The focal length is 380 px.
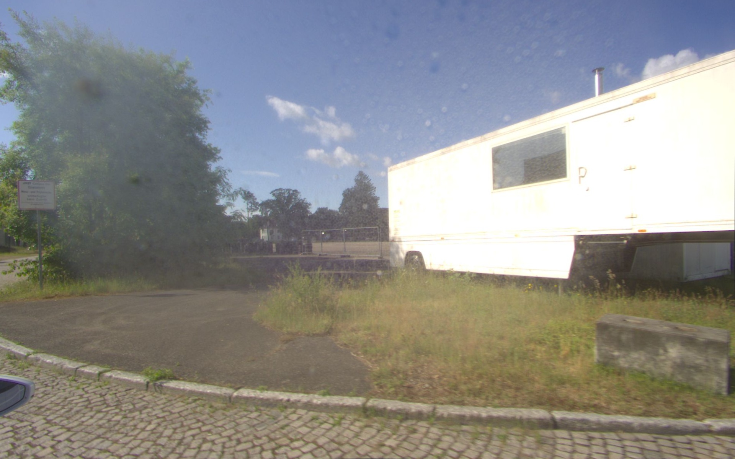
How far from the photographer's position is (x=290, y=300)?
667 cm

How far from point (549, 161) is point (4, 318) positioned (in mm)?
12458

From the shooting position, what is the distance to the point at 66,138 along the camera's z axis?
1467 cm

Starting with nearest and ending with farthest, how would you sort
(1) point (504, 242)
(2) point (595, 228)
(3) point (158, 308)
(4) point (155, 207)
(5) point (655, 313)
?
(5) point (655, 313)
(2) point (595, 228)
(3) point (158, 308)
(1) point (504, 242)
(4) point (155, 207)

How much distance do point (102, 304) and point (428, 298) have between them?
23.1 feet

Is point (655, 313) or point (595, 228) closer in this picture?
point (655, 313)

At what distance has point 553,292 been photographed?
26.3 ft

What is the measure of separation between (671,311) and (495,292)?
2.91 m

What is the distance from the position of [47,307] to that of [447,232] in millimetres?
9313

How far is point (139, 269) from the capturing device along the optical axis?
1204 cm

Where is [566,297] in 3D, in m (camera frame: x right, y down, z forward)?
(3.57, 1.06, 6.75)

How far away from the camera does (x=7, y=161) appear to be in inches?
492

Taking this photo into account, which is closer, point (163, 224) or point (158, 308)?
point (158, 308)

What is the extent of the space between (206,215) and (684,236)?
12809 mm

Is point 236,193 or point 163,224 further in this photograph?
point 236,193

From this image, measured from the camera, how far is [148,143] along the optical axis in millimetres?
12071

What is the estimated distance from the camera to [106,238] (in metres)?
11.2

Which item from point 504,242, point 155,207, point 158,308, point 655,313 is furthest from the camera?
point 155,207

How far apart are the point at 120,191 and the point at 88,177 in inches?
40.2

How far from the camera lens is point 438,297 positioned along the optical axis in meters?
6.98

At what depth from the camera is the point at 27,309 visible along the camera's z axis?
764cm

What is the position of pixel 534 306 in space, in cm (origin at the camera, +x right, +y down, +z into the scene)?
(291, 118, 657)

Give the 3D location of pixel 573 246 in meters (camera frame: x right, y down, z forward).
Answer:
(3.99, 0.19, 7.29)
